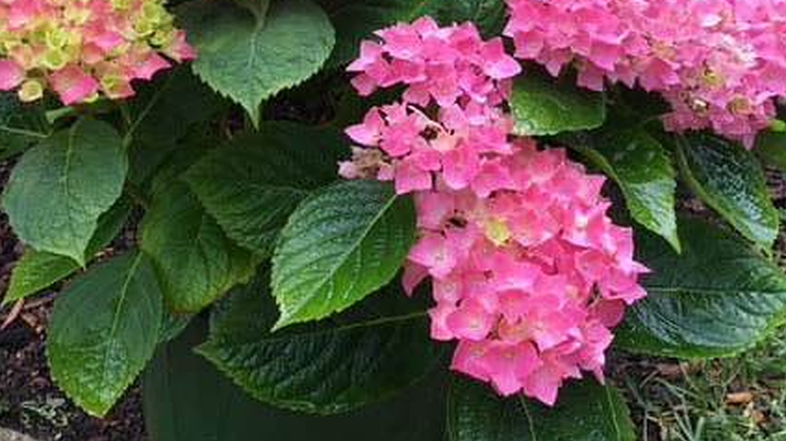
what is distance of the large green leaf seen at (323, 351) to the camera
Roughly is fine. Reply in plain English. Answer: About 1188 mm.
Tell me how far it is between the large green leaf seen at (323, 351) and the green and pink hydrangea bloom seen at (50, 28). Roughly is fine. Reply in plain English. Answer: They're about 282 mm apart.
